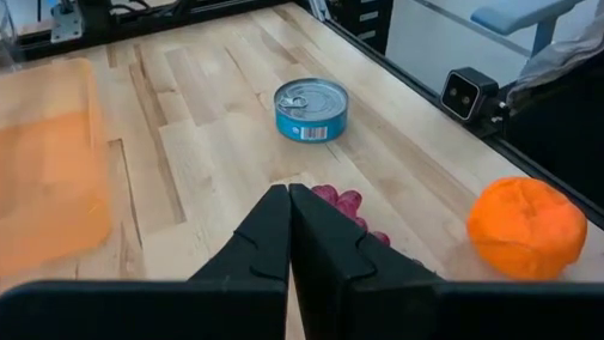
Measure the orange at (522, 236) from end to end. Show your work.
Actual size ≈ 7.2 cm
Opposite edges: (500, 270), (554, 189)
Size in the image = √((554 - 500)² + (270 - 189)²) = 97 px
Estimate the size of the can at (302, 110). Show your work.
Actual size ≈ 7.8 cm
Opposite edges: (275, 110), (347, 110)
Size in the image = 347 - 275 = 72 px
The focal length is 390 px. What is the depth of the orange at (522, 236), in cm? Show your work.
Depth = focal length × actual size / size in the image = 390 × 7.2 / 97 = 28.9 cm
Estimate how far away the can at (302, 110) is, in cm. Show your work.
Depth = focal length × actual size / size in the image = 390 × 7.8 / 72 = 42.2 cm
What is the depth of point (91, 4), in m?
0.644
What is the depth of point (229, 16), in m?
0.727
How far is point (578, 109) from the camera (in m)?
0.391
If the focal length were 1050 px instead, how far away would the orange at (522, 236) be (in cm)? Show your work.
Depth = focal length × actual size / size in the image = 1050 × 7.2 / 97 = 77.9 cm
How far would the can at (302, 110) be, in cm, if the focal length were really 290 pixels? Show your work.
Depth = focal length × actual size / size in the image = 290 × 7.8 / 72 = 31.4 cm
